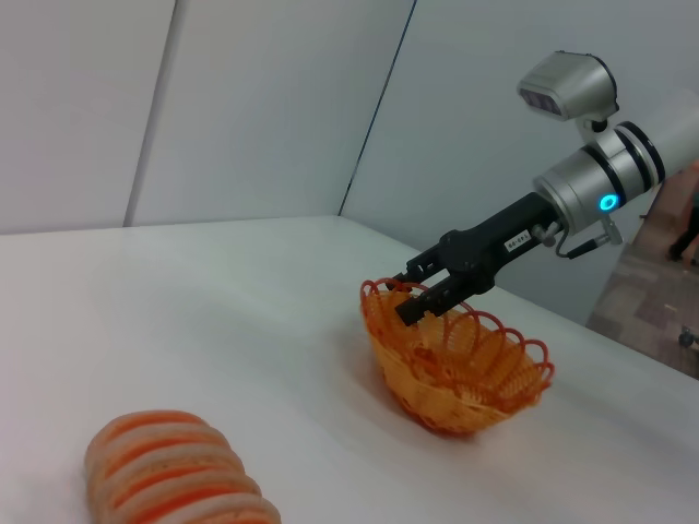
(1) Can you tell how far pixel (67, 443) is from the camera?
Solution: 29.9 cm.
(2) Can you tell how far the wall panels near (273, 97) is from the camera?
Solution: 70.4 cm.
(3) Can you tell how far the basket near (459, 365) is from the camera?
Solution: 48.9 cm.
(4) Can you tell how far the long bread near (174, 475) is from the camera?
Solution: 24.5 cm.
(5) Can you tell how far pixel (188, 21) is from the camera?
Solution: 56.4 cm.
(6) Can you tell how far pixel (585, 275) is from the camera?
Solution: 83.1 cm.
